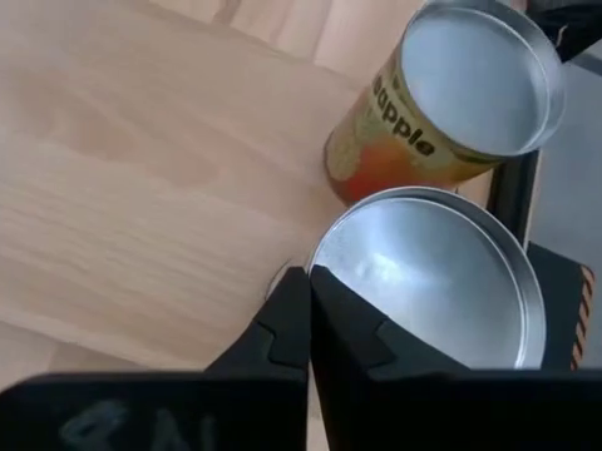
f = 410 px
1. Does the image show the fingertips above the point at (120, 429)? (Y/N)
Y.
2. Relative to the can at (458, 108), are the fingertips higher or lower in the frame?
Lower.
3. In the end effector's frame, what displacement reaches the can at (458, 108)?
6.0 cm to the right / 4.3 cm up / 6.2 cm forward.
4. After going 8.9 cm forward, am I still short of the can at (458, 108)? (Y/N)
N.
